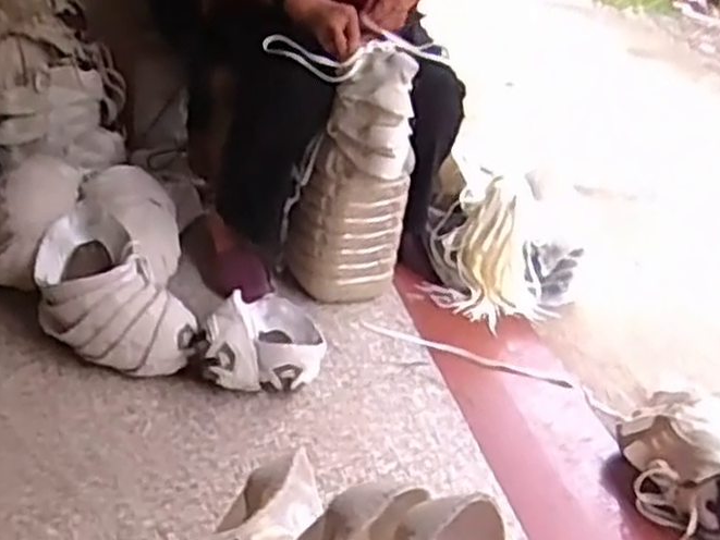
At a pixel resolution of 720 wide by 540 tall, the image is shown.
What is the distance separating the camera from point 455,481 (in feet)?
4.00

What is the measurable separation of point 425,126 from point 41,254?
67.1cm

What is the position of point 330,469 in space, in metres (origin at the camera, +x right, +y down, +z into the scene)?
(-0.041, 0.278, 1.205)

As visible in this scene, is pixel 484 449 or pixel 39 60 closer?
pixel 484 449

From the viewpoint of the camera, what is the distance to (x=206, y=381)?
1.32 m

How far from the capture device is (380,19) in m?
1.44

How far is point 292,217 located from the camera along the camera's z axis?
61.39 inches

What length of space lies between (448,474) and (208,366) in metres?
0.38

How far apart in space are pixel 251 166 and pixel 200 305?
0.28 m

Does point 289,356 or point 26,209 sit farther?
point 26,209

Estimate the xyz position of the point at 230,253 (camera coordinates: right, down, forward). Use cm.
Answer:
(-23.3, -3.0, 155.2)

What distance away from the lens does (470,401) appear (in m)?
1.40

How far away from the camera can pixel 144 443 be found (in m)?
1.20

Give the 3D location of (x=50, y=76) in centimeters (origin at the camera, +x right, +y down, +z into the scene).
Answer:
(-61.6, -38.5, 170.9)

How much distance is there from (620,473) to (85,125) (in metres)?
1.21

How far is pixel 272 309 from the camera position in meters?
1.47

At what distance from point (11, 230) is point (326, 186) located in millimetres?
525

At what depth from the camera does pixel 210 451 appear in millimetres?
1205

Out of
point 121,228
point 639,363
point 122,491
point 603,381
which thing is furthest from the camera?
point 639,363

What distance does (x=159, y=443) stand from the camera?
120.5 cm

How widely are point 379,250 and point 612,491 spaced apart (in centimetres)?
56.0

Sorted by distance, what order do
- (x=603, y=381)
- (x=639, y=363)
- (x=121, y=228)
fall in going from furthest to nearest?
1. (x=639, y=363)
2. (x=603, y=381)
3. (x=121, y=228)

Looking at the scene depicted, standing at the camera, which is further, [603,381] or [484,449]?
[603,381]
